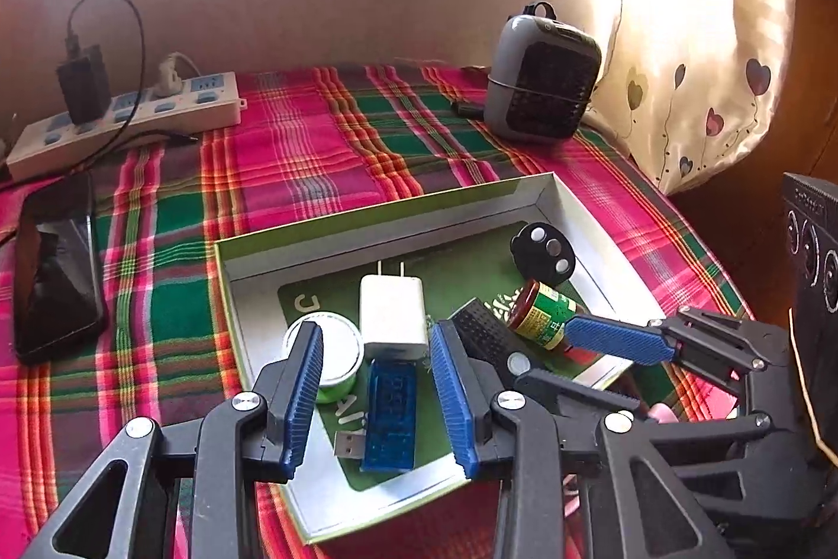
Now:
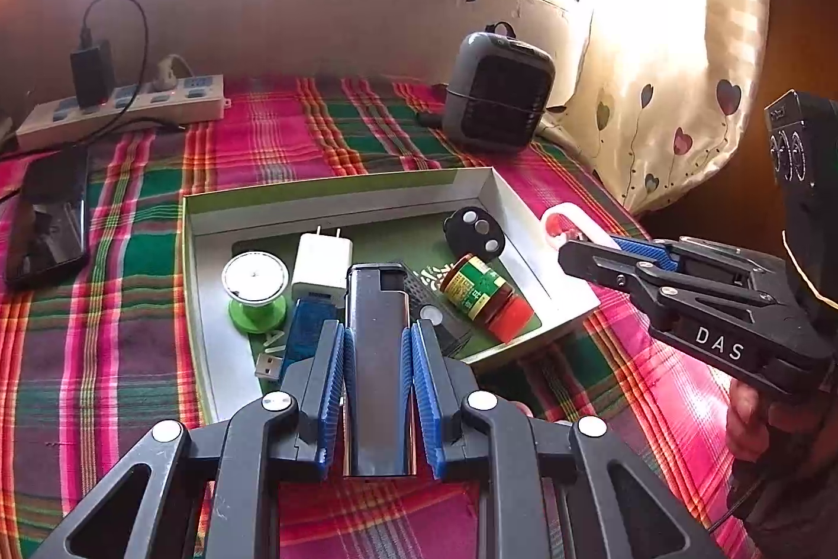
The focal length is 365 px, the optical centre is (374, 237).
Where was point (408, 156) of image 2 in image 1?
[455, 158]
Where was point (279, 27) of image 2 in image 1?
[292, 14]
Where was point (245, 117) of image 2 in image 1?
[266, 120]
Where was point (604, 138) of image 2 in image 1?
[636, 118]
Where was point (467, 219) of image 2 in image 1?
[535, 237]
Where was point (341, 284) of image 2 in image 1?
[419, 339]
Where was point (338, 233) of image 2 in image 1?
[402, 269]
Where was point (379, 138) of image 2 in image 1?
[419, 136]
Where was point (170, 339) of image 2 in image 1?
hidden
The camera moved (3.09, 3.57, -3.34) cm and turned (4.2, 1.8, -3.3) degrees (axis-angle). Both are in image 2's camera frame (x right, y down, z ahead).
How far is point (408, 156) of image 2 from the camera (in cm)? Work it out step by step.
Same point in image 1: (455, 158)
Lens distortion: small
With the camera's turn undone = (455, 158) rotated by (-4.2, -1.8, 3.3) degrees = (446, 190)
Disparity in x = 446 - 408 = 38 px
Pixels from centre = 446 - 374 = 72 px
Depth = (focal length * move right - pixels from centre * move ahead) / disparity = (365 * 3.09 - 72 * (-3.34)) / 38 = (1127.85 - (-240.48)) / 38 = 1368.33 / 38 = 36.0 cm
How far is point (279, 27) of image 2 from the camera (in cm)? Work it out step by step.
Same point in image 1: (292, 14)
Lens distortion: too large to triangulate
Estimated depth ≈ 40.2 cm
